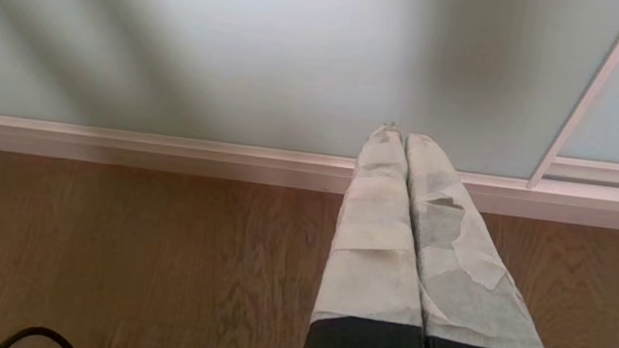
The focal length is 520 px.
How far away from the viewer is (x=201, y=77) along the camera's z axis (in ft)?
1.983

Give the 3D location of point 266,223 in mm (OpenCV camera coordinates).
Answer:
(-61, 71, 762)

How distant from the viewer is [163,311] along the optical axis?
28.25 inches

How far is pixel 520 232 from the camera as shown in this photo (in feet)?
2.484

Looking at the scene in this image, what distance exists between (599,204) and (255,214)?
0.486 m

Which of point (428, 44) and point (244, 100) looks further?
point (244, 100)

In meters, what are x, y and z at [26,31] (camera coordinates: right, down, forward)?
(-0.306, -0.155, 0.588)

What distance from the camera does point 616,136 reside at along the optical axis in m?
0.557

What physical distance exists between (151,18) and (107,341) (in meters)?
0.429

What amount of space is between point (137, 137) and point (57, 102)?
0.109 meters

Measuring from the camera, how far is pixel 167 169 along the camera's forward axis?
0.805 metres

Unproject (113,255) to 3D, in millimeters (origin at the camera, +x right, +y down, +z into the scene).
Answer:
(-276, 115, 759)

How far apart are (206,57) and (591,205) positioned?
21.42 inches

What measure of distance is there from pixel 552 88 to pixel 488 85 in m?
0.063

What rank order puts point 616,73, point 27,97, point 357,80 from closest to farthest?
point 616,73 < point 357,80 < point 27,97

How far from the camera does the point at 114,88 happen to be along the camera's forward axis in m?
0.662

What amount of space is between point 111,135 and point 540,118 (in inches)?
22.70

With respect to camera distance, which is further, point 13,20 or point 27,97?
point 27,97

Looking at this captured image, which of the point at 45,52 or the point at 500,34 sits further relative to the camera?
the point at 45,52

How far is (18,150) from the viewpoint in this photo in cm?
84.4

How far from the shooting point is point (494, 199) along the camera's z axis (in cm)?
72.6

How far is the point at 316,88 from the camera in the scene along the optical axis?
58.1cm

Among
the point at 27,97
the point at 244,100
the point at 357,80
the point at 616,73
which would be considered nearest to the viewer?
the point at 616,73
